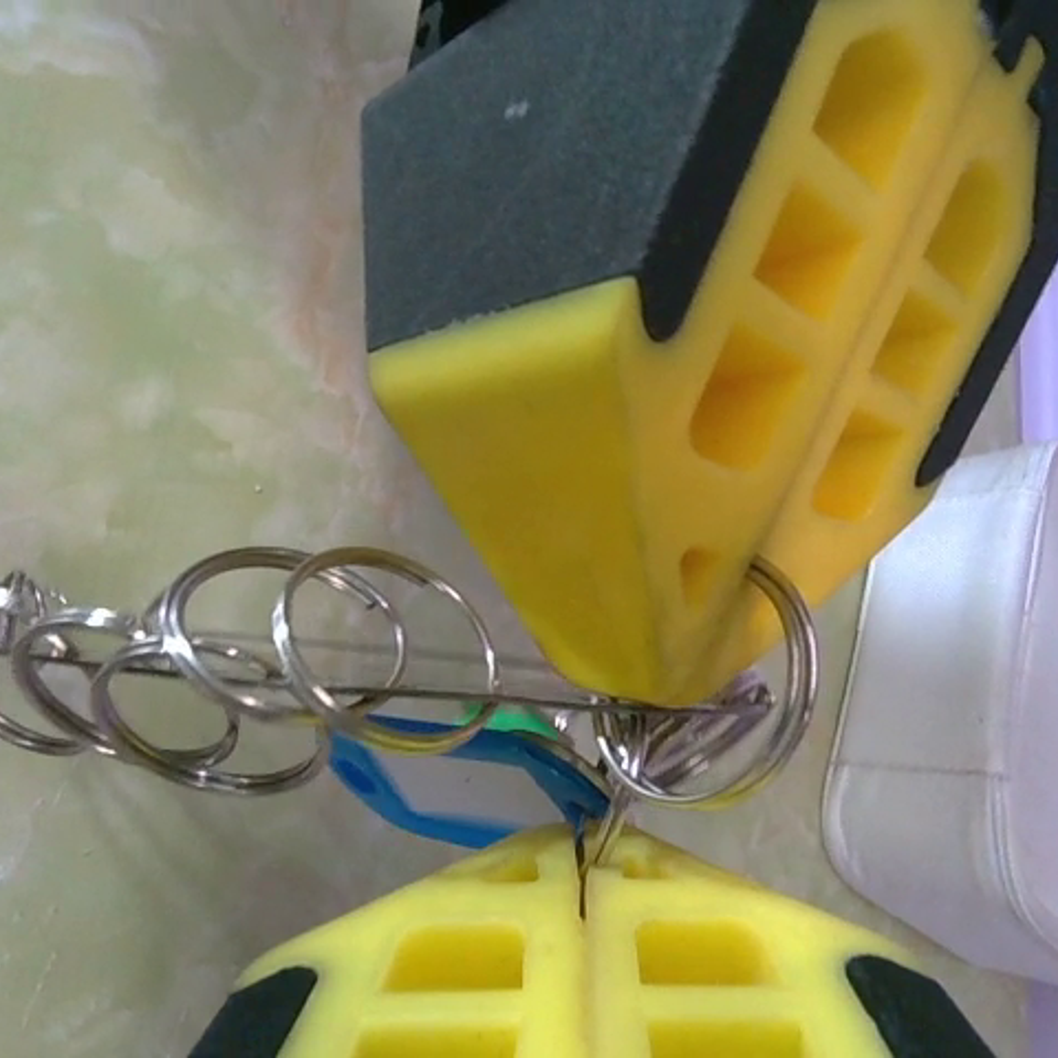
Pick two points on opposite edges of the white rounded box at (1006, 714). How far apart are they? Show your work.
True size ≈ 27.1 cm
Opposite edges: (1001, 970), (1012, 450)
Size in pixels = √((1012 − 1001)² + (970 − 450)²) = 520 px
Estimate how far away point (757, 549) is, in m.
0.078
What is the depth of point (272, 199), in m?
0.275
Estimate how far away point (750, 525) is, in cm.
7.5
